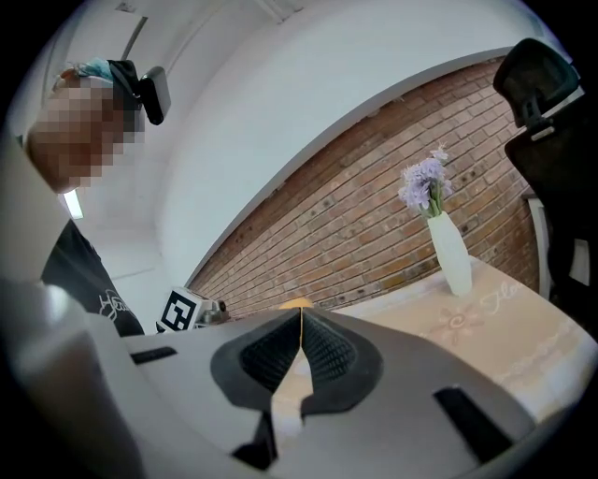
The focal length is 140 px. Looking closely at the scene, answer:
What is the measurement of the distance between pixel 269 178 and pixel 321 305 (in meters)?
0.755

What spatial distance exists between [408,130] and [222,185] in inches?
43.09

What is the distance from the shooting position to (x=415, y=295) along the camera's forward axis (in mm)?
359

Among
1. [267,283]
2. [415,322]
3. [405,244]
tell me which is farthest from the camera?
[267,283]

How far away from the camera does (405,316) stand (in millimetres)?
305

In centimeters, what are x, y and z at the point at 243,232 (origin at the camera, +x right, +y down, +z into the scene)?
(-43.0, -4.6, 101.0)

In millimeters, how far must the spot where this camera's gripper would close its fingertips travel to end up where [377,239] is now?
602

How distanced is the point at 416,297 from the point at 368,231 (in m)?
0.343

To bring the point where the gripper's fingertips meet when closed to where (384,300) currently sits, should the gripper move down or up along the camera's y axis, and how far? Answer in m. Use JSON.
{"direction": "down", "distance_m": 0.171}

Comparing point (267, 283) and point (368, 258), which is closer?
point (368, 258)

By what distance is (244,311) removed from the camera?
3.850ft

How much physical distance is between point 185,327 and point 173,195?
6.764ft

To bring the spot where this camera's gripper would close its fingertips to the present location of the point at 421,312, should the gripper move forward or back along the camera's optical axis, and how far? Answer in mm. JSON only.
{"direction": "forward", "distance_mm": 173}

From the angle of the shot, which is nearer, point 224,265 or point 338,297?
point 338,297

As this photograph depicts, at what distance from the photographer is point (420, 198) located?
0.235 meters

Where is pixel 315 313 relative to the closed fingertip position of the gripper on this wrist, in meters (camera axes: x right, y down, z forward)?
(0.018, 0.003, -0.009)

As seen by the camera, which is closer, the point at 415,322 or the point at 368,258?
the point at 415,322

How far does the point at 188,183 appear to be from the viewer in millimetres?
1133

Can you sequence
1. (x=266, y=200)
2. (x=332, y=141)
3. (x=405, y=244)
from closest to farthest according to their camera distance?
(x=405, y=244) < (x=332, y=141) < (x=266, y=200)

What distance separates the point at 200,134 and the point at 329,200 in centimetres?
136.0

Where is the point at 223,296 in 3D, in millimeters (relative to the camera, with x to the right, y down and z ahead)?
(-811, 603, 1316)

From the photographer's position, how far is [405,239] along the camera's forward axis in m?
0.533

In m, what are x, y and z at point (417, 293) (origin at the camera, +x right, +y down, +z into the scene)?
(0.371, 0.174, 0.359)

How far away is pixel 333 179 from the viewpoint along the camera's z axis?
0.651 meters

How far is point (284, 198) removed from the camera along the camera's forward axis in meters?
0.798

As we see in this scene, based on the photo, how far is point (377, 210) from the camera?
1.889ft

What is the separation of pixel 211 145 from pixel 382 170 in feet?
3.933
